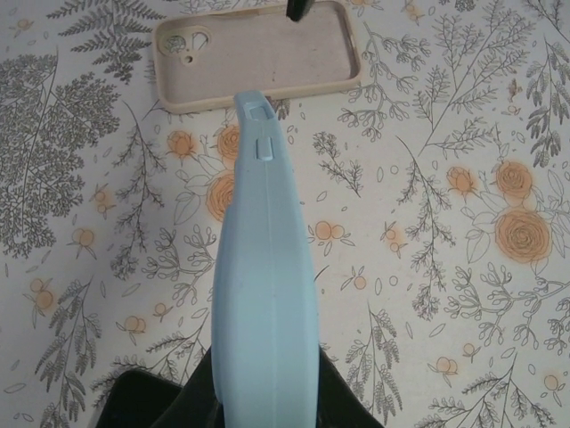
Q: Now determine: the blue case seen at (264, 268) or the table seen at (459, 312), which is farther from the camera?
A: the table
Q: Compare the spot at (367, 396) with the empty beige case seen at (262, 55): which one is closer to the camera?
A: the spot at (367, 396)
Q: How far from the camera would you say the spot at (159, 266) is? [mm]
A: 253 millimetres
Q: Please compute the straight-line distance between the blue case seen at (264, 268) and the empty beige case seen at (262, 55). [mm]
A: 267 millimetres
Q: Give me the depth of the spot at (335, 263). [mm]
A: 264 millimetres
